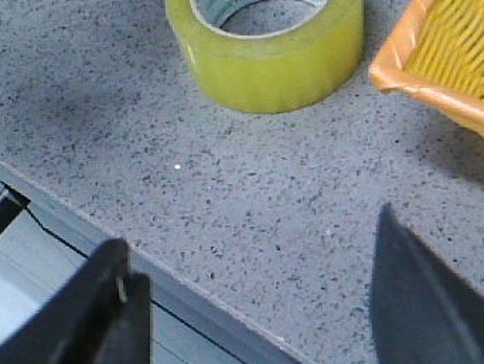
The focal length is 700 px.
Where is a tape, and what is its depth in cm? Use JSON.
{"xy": [285, 68], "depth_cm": 36.5}
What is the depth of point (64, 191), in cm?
38.7
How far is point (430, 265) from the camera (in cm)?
9.6
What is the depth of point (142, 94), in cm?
42.2
